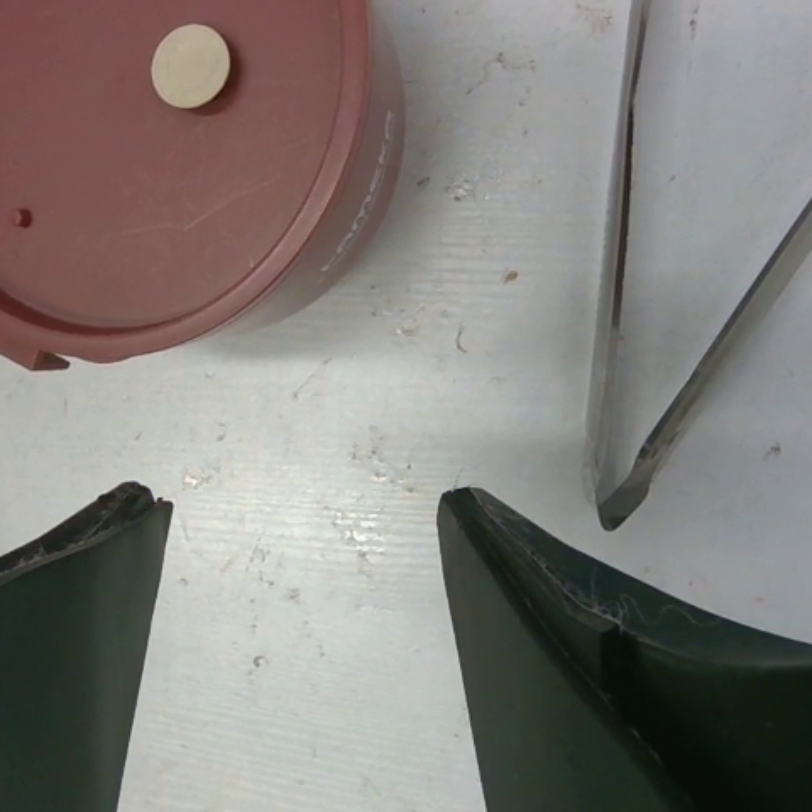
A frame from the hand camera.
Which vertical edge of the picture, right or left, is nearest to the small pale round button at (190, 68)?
left
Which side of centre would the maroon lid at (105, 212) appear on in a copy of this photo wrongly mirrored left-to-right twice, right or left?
left
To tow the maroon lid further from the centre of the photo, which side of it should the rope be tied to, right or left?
left
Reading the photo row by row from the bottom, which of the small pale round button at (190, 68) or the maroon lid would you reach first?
the maroon lid
